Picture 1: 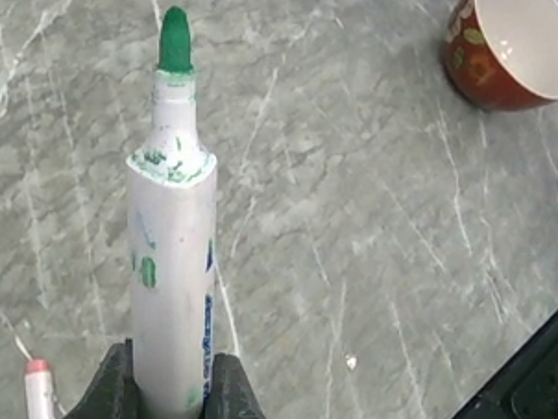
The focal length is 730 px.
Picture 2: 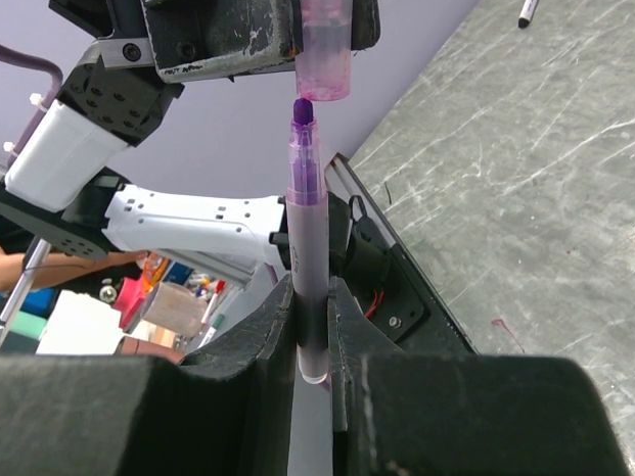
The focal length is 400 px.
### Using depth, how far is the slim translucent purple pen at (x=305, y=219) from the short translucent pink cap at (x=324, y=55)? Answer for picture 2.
Straight-line distance, the slim translucent purple pen at (x=305, y=219) to the short translucent pink cap at (x=324, y=55): 4.0 cm.

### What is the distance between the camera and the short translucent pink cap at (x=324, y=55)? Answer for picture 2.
The distance from the camera to the short translucent pink cap at (x=324, y=55) is 8.2 cm.

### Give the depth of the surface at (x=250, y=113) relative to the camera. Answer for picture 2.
The surface at (x=250, y=113) lies at roughly 64.7 cm from the camera.

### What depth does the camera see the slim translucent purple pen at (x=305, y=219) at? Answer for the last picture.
The slim translucent purple pen at (x=305, y=219) is at a depth of 10.4 cm.

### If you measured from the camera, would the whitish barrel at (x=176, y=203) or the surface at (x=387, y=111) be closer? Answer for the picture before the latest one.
The nearer to the camera, of the whitish barrel at (x=176, y=203) and the surface at (x=387, y=111), is the whitish barrel at (x=176, y=203).

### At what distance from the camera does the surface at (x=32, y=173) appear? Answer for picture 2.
The surface at (x=32, y=173) has a depth from the camera of 35.1 cm.

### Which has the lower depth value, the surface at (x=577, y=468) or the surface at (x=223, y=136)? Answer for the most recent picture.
Measured from the camera, the closer of the surface at (x=577, y=468) and the surface at (x=223, y=136) is the surface at (x=577, y=468).

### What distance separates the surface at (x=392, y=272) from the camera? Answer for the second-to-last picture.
The camera sees the surface at (x=392, y=272) at a depth of 50.2 cm.

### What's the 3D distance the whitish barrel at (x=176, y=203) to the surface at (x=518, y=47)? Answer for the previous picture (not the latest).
Going straight from the whitish barrel at (x=176, y=203) to the surface at (x=518, y=47) covers 58.1 cm.

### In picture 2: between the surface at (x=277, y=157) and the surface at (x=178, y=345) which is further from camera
Of the surface at (x=277, y=157) and the surface at (x=178, y=345), the one farther from the camera is the surface at (x=178, y=345).

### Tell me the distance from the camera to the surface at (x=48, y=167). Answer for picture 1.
The scene depth at the surface at (x=48, y=167) is 39.6 cm.

